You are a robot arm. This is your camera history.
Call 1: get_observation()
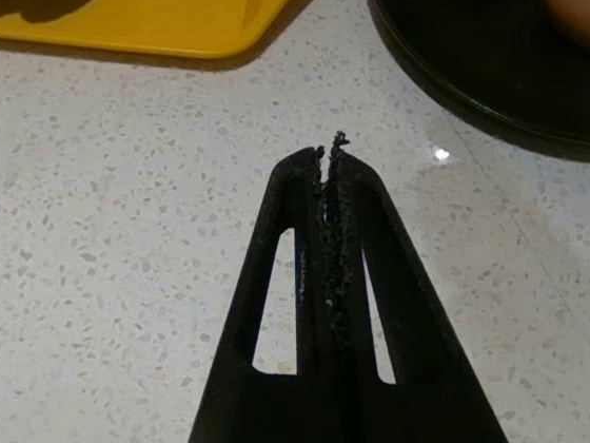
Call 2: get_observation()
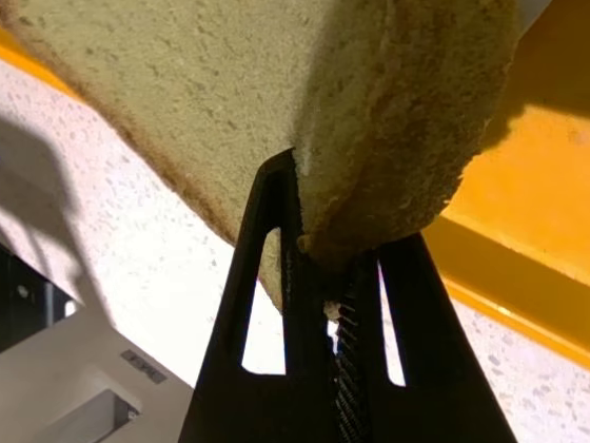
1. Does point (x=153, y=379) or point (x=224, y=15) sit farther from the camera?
Point (x=153, y=379)
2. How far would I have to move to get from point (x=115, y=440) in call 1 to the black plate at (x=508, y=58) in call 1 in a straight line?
23.2 cm
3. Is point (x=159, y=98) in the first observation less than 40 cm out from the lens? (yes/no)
Yes
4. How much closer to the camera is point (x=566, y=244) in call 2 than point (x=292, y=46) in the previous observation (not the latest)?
17.6 cm
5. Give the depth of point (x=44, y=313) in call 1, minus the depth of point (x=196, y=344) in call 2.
-5.5 cm
